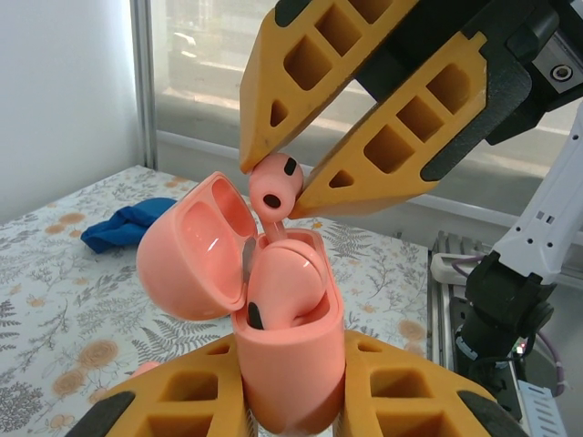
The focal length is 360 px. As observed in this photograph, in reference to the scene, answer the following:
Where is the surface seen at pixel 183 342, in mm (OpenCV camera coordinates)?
(-129, 154, 443)

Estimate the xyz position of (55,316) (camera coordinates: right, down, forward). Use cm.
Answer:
(-29.5, 12.4, 45.1)

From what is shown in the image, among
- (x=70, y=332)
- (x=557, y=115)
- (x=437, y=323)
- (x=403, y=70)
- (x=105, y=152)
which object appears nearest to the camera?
(x=403, y=70)

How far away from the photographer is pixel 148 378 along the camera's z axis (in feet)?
0.23

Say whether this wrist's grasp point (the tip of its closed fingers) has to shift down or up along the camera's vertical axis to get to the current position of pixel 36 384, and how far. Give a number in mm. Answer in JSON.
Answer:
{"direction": "down", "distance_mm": 139}

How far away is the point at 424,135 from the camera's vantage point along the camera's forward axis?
10.1cm

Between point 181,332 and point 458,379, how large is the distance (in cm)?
43.9

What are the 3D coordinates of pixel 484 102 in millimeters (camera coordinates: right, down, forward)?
(52, -31, 95)

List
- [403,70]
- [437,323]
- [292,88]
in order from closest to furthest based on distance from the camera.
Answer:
1. [292,88]
2. [403,70]
3. [437,323]

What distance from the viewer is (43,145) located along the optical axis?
0.68 meters

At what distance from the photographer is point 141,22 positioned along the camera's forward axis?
76.1 cm

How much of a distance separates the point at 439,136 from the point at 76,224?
26.74 inches

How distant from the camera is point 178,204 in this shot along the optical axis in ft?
0.22

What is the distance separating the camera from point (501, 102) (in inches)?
3.74

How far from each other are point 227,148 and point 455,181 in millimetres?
539

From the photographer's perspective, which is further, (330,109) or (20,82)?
(330,109)

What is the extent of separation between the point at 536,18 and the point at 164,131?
37.27 inches

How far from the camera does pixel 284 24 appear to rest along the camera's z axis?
90mm

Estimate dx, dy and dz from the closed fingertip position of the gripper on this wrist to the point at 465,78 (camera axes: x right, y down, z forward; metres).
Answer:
(0.046, -0.072, 0.001)

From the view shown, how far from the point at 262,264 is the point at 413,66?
10.8cm

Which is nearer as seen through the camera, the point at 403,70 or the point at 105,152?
the point at 403,70

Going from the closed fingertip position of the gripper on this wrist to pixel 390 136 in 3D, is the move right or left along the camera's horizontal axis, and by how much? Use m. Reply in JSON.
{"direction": "right", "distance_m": 0.026}

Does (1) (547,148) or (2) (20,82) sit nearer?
(2) (20,82)

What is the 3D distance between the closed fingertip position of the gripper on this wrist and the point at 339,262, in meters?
0.55

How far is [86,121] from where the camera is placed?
0.76 m

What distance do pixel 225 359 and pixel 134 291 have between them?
1.588 feet

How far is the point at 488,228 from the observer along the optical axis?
0.78 metres
